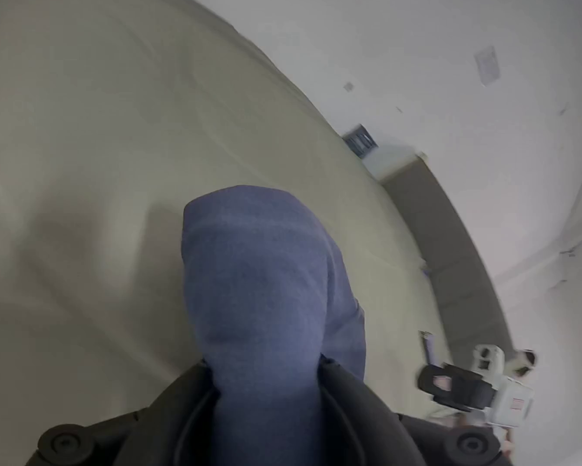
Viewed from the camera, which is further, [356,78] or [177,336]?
[356,78]

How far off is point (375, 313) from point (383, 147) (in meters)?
1.157

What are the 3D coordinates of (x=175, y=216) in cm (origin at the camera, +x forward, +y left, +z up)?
(17.6, 8.9, 1.3)

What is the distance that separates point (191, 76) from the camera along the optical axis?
11.39 inches

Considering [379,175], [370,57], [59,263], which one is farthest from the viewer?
[379,175]

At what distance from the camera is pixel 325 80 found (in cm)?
97.4

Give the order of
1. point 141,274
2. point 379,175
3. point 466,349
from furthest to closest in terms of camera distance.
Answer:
point 379,175 → point 466,349 → point 141,274

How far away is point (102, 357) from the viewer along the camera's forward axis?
9.3 cm

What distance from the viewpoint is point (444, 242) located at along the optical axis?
3.347 feet

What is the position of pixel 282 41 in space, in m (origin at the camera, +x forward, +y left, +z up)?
(0.808, 0.017, 0.777)

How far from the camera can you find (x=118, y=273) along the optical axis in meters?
0.123

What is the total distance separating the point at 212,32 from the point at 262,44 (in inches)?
15.75

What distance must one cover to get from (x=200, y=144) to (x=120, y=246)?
151mm

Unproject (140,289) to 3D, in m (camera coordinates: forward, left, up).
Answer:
(0.130, 0.092, -0.034)

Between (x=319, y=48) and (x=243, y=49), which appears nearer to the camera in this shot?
(x=243, y=49)

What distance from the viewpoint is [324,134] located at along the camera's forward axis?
795mm

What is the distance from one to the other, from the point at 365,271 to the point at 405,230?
748mm

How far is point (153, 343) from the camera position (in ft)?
0.396

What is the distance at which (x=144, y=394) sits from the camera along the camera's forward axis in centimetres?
10.0

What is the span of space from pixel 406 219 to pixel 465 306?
0.536 m

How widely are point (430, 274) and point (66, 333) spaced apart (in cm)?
120.1

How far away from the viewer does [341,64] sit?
0.918 m

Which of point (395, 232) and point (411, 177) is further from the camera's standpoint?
point (411, 177)
